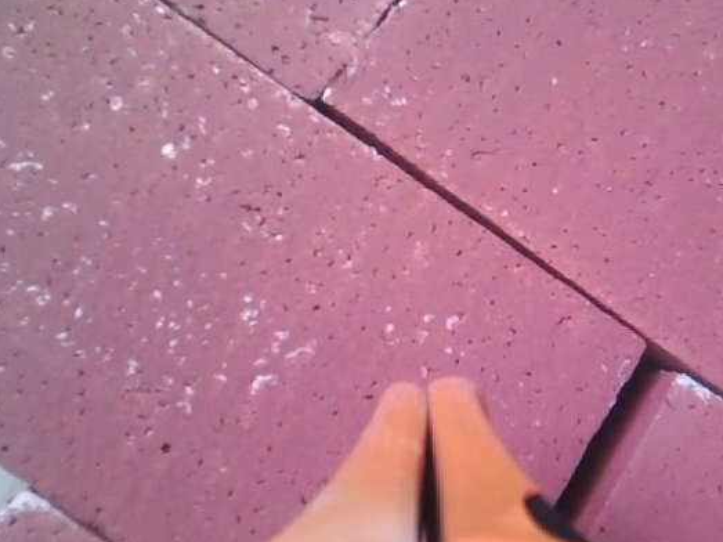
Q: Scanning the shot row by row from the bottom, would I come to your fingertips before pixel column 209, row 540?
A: No.
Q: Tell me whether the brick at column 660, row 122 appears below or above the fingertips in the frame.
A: The brick at column 660, row 122 appears above the fingertips in the frame.
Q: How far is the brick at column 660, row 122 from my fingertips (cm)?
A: Around 12.7 cm to the brick at column 660, row 122.
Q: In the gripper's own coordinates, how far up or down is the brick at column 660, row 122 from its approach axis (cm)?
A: Shift 3.7 cm up.
